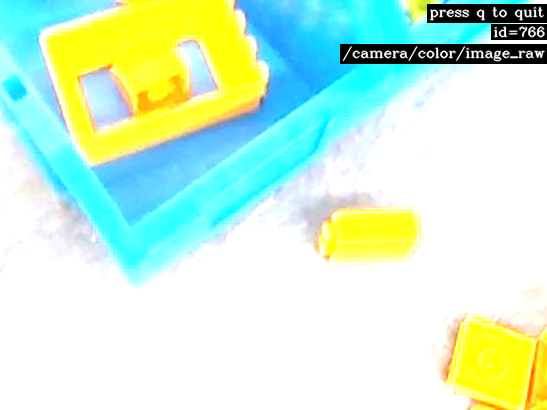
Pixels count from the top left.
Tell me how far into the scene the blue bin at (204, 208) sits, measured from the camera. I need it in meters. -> 0.313 metres
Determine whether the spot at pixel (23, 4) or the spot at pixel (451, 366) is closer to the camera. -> the spot at pixel (451, 366)
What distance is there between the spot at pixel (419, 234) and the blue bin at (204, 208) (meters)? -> 0.118 metres
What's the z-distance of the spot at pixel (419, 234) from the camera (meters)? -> 0.371 metres
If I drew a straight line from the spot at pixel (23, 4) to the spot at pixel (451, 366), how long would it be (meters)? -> 0.296 metres
